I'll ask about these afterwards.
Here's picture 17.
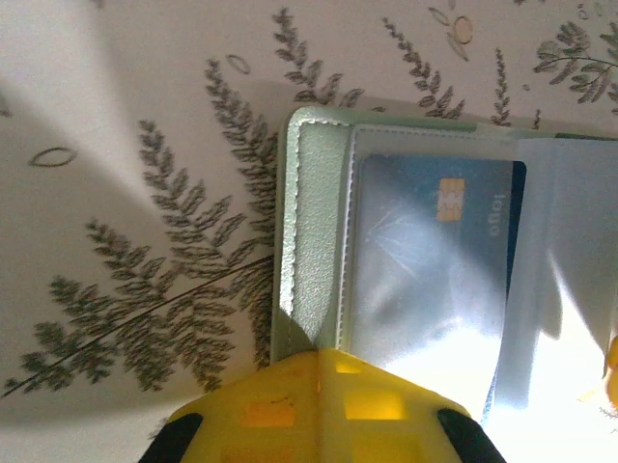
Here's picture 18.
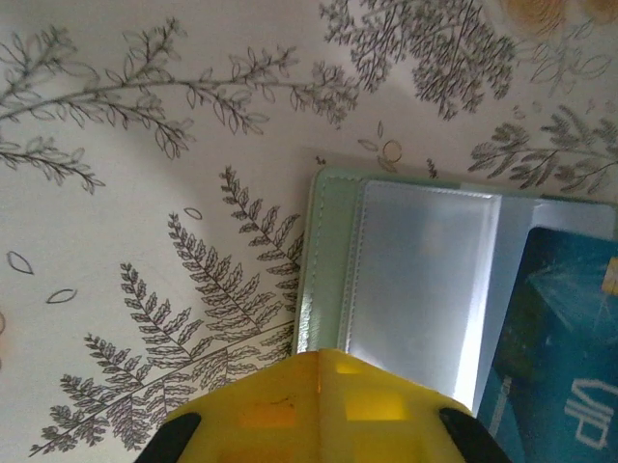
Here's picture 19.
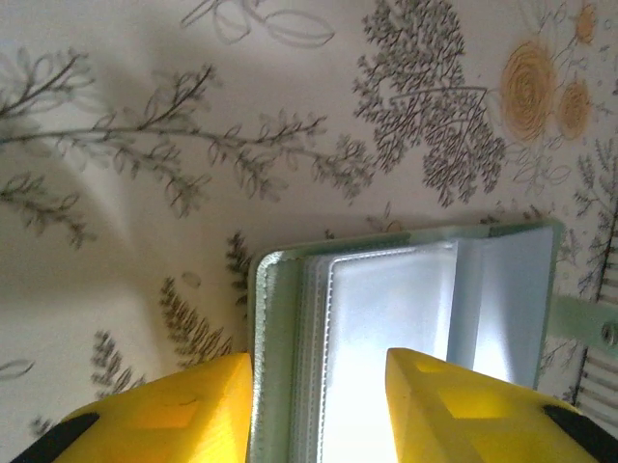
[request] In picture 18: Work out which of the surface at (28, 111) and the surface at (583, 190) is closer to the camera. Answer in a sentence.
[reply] Comparing the surface at (28, 111) with the surface at (583, 190), the nearer to the camera is the surface at (28, 111).
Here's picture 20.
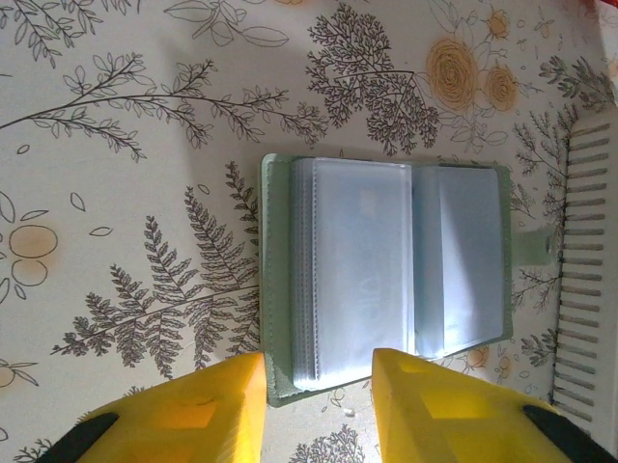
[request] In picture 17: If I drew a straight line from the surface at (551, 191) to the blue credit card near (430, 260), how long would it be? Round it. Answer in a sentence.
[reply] In the real scene, the surface at (551, 191) and the blue credit card near (430, 260) are separated by 0.06 meters, point to point.
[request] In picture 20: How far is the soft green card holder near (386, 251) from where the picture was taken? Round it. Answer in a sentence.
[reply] As far as I can tell, the soft green card holder near (386, 251) is 0.17 meters from the camera.
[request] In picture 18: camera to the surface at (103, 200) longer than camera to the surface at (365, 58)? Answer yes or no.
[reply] no
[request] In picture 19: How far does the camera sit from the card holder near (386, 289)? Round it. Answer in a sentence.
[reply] The distance between the lens and the card holder near (386, 289) is 0.12 meters.
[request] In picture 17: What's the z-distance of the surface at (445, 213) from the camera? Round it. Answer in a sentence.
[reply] The depth of the surface at (445, 213) is 0.10 meters.
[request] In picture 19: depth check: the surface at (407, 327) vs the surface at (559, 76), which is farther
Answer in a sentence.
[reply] When the surface at (407, 327) and the surface at (559, 76) are compared by camera distance, the farther is the surface at (559, 76).
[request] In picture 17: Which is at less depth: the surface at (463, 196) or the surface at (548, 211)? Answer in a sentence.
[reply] Weighing the surface at (463, 196) against the surface at (548, 211) for camera distance, the nearer is the surface at (463, 196).
